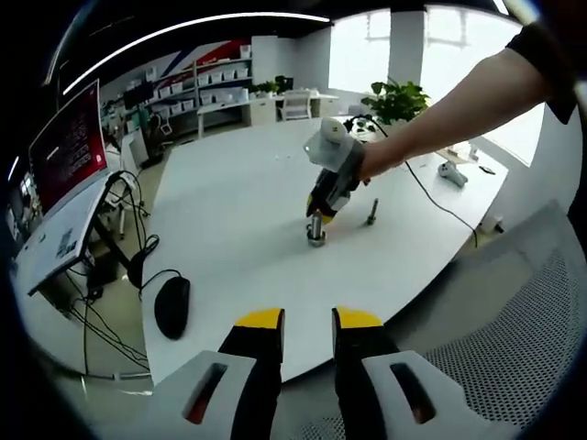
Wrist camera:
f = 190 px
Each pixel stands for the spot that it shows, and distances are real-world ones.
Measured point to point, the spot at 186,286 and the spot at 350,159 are 34 cm apart.
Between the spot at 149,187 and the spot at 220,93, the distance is 251 cm.
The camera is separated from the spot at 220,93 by 313 cm.
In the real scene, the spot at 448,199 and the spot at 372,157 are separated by 42 cm, point to point.
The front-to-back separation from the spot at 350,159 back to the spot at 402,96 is 55 cm.
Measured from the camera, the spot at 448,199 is 51 cm away.
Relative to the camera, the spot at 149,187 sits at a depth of 200 cm.
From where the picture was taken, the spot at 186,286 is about 28 cm away.
